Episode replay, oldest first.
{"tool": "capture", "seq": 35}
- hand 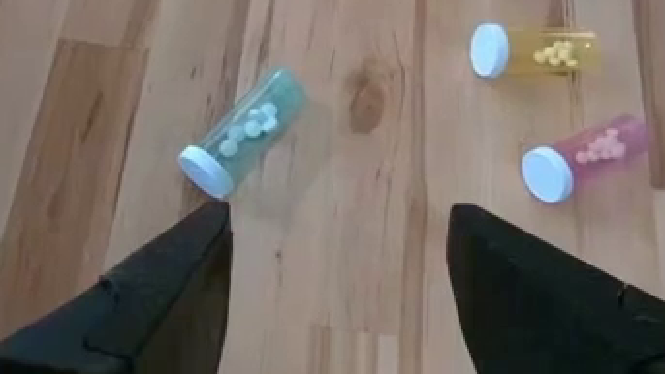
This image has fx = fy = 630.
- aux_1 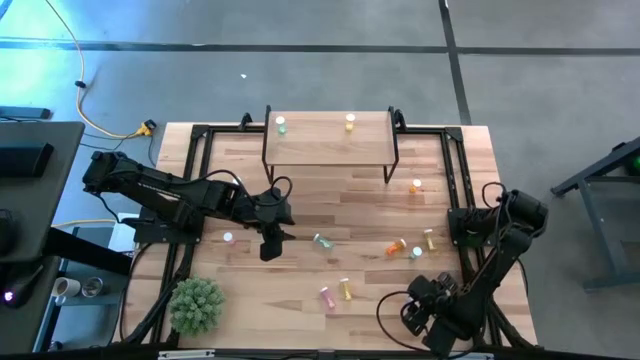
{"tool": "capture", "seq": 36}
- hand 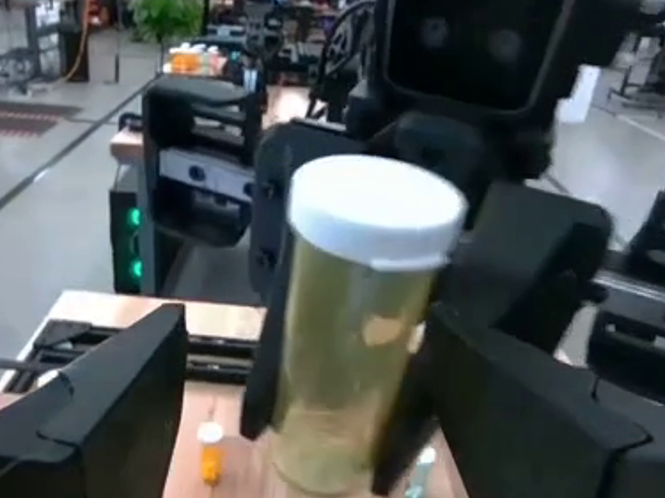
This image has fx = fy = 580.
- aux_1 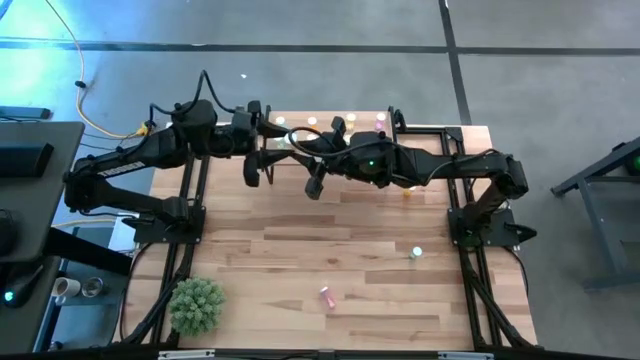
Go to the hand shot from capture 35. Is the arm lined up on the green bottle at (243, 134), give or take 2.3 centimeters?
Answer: No
